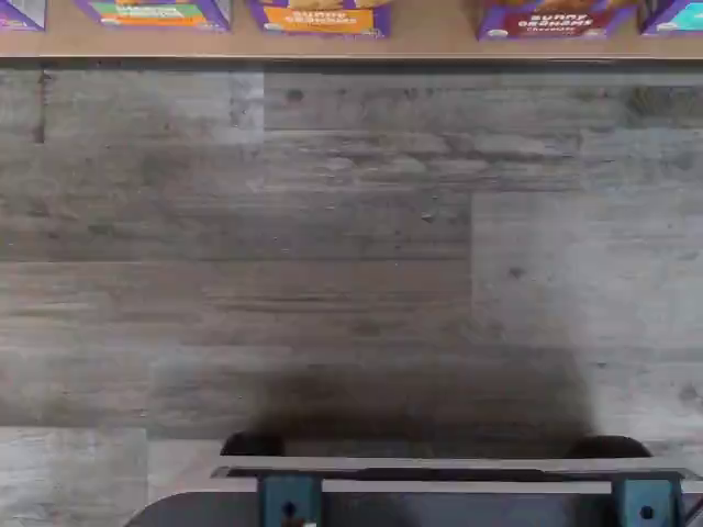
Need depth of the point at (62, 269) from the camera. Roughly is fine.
80 centimetres
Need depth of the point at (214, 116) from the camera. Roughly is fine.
79 centimetres
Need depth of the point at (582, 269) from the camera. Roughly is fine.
78 centimetres
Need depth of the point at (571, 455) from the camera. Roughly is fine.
78 centimetres
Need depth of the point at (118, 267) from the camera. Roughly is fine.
80 centimetres
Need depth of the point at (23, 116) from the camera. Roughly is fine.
80 centimetres
